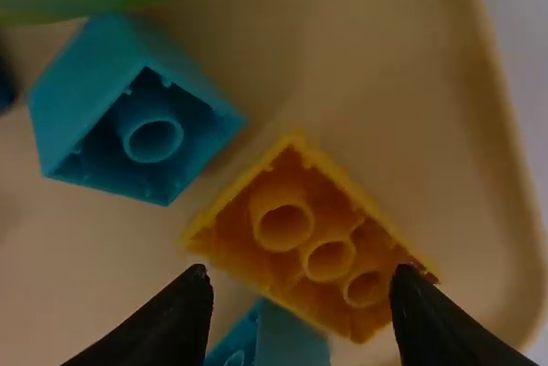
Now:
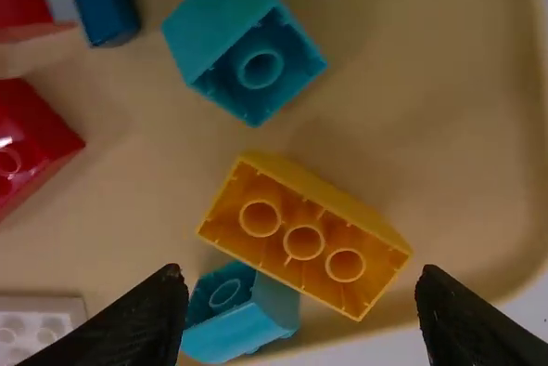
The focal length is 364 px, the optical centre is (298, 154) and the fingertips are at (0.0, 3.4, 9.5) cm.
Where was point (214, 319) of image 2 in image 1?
out of view
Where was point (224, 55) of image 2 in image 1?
[91, 133]
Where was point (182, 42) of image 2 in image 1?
[43, 120]
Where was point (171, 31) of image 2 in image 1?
[33, 106]
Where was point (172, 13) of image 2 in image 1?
[34, 84]
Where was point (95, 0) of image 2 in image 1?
out of view
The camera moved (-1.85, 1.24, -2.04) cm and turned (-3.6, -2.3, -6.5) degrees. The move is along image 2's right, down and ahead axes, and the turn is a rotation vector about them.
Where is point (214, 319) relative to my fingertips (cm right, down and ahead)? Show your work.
Same point in image 1: out of view, so can't triangulate
Estimated depth ≈ 11.5 cm
Right of the camera = (x − centre x) × depth / focal length = (214 − 298) × 11.5 / 364 = -2.7 cm
Down from the camera = (y − centre y) × depth / focal length = (319 − 154) × 11.5 / 364 = 5.2 cm
Offset = (right, down, depth) − fingertips = (-2.7, 5.2, 11.5) − (0.0, 3.4, 9.5) = (-2.7, 1.8, 2.0) cm
Would the fingertips close on that exact spot? no
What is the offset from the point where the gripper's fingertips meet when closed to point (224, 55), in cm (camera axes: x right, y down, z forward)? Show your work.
Same point in image 1: (91, 133)
Lens distortion: small
Without the rotation = (91, 133) rotated by (3.6, 2.3, 6.5) degrees = (113, 88)
Shift in x = 113 − 224 = -111 px
Pixels from centre = 113 − 298 = -185 px
Depth = (focal length × move right − pixels from centre × move ahead) / shift = (364 × (-1.85) − (-185) × (-2.04)) / (-111) = (-673.4 − 377.4) / (-111) = -1050.8 / (-111) = 9.5 cm
Right of the camera = (x − centre x) × depth / focal length = (224 − 298) × 9.5 / 364 = -1.9 cm
Down from the camera = (y − centre y) × depth / focal length = (55 − 154) × 9.5 / 364 = -2.6 cm
Offset = (right, down, depth) − fingertips = (-1.9, -2.6, 9.5) − (0.0, 3.4, 9.5) = (-1.9, -6.0, 0.0) cm
Would the fingertips close on that exact spot? no
